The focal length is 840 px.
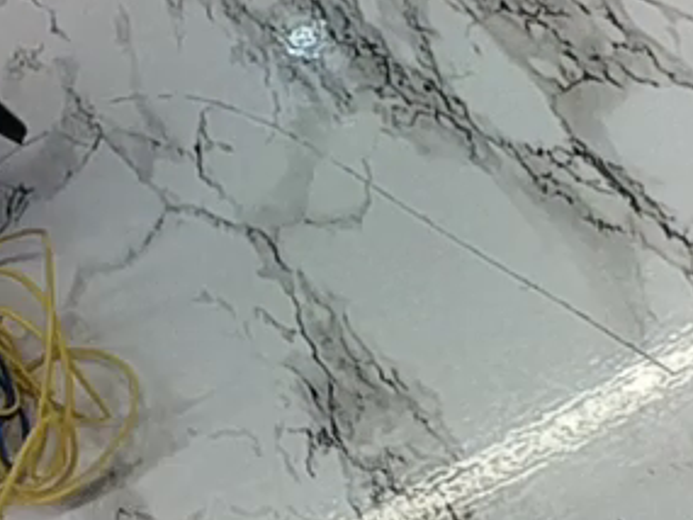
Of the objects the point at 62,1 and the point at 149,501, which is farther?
the point at 62,1

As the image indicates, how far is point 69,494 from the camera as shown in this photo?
0.803 ft

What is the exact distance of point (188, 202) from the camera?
0.904 ft

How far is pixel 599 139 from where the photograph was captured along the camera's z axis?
0.881ft

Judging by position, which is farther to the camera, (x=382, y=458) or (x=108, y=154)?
(x=108, y=154)

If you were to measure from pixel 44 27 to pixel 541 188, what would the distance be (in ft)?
0.658

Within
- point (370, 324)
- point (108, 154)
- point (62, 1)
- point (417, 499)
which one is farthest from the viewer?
point (62, 1)

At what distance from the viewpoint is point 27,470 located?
0.246 metres

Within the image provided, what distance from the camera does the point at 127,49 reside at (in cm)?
30.1

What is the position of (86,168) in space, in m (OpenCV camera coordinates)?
(-0.092, -0.031, 0.285)

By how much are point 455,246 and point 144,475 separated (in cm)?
11.9

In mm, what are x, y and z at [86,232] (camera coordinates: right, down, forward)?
(-88, -9, 276)

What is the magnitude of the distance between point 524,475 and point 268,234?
0.109 meters

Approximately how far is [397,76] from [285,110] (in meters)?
0.040

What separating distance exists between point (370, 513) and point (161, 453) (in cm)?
6.5

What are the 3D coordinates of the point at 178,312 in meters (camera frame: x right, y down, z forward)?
(-0.053, 0.017, 0.263)

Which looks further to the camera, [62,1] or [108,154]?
[62,1]

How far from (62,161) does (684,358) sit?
0.219 metres

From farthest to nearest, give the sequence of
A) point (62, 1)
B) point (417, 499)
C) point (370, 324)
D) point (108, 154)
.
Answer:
point (62, 1), point (108, 154), point (370, 324), point (417, 499)

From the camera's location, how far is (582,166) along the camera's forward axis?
26.5cm

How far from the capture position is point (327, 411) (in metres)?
0.247

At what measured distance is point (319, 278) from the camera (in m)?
0.262

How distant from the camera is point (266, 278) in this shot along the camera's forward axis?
26.4 centimetres
